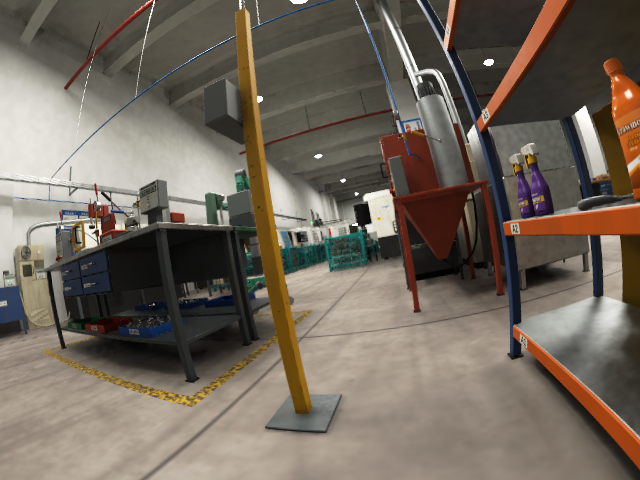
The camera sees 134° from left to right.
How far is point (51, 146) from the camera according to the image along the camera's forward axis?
381.3cm

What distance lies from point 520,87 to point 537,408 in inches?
36.94

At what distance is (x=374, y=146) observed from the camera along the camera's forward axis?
1777.5 centimetres

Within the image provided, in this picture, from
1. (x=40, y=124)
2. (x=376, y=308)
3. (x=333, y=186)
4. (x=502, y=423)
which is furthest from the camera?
(x=333, y=186)

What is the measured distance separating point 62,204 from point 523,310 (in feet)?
24.998

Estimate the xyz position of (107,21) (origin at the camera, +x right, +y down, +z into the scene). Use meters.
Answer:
(-5.456, -5.610, 3.861)

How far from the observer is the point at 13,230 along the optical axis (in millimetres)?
2909

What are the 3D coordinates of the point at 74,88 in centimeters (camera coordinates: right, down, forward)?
(-631.9, -389.9, 423.1)

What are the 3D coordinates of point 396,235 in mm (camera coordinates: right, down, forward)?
(2025, -119, 7064)

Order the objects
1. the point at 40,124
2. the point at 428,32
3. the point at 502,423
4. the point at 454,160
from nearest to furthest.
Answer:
the point at 502,423 < the point at 454,160 < the point at 40,124 < the point at 428,32

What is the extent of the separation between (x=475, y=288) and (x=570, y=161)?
1.375 m

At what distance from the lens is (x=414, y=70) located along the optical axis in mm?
4014

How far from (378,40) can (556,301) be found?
9574 mm

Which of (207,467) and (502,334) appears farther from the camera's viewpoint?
(502,334)

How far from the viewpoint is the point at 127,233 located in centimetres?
128.2

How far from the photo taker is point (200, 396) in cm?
103.7

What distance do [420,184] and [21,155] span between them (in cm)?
725.6

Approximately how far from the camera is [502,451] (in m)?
0.421

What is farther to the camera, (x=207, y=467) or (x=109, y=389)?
(x=109, y=389)

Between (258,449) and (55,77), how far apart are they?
839.1 centimetres

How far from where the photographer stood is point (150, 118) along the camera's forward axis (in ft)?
23.283

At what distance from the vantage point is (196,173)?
926.7cm

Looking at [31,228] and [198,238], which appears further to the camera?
[31,228]
